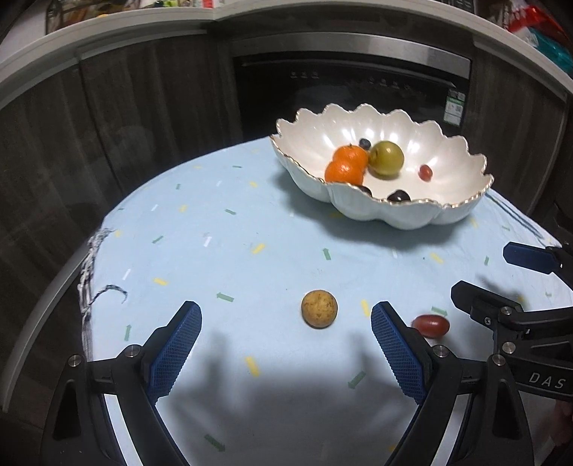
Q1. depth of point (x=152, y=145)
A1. The depth is 40.9 cm.

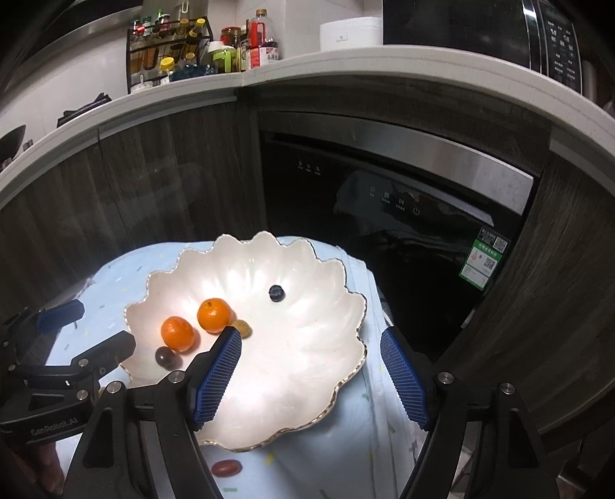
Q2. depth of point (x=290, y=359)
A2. The depth is 25.1 cm.

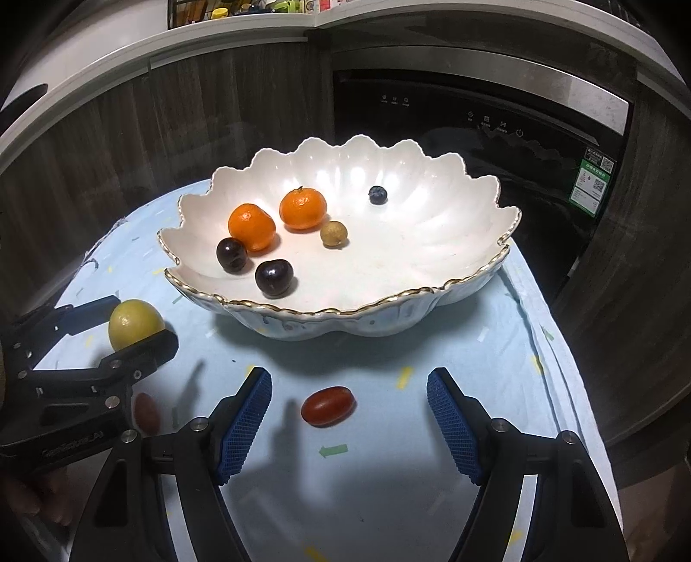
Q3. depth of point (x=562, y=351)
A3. The depth is 14.6 cm.

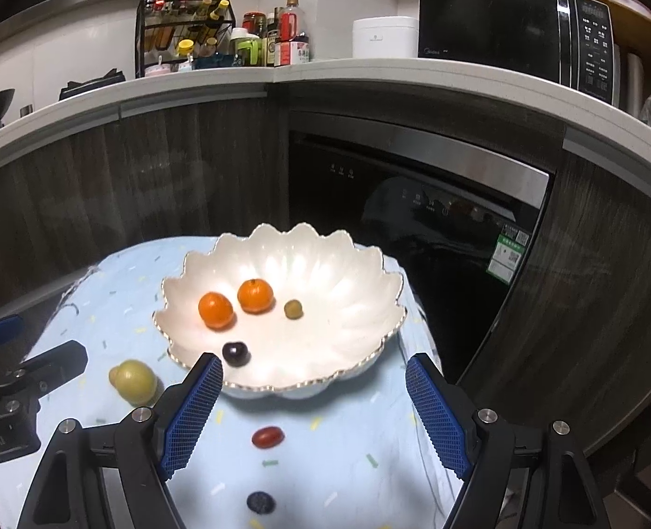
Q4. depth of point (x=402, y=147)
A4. The depth is 43.5 cm.

